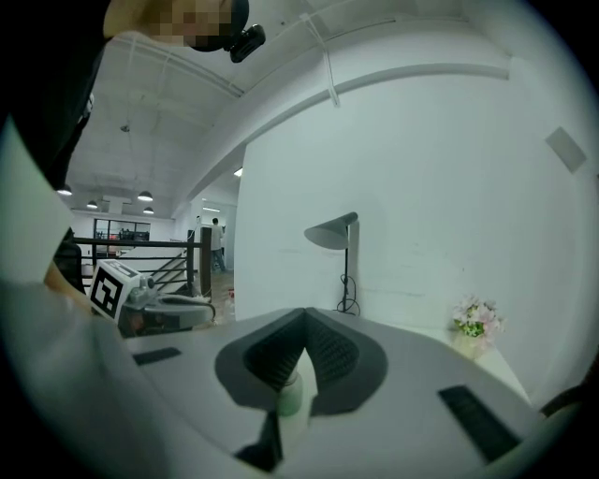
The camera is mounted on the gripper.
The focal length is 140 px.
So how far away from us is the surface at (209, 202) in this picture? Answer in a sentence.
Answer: The camera is 176.8 inches from the surface at (209, 202).
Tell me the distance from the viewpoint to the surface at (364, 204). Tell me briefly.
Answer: About 24.8 inches from the camera.
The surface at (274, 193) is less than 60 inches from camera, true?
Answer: yes
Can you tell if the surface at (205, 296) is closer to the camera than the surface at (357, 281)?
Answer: no
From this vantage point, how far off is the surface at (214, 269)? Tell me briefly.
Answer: Around 169.4 inches.
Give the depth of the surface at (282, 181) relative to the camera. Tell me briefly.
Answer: About 38.0 inches.
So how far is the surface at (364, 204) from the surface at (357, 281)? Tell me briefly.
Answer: Looks like 14.4 inches.
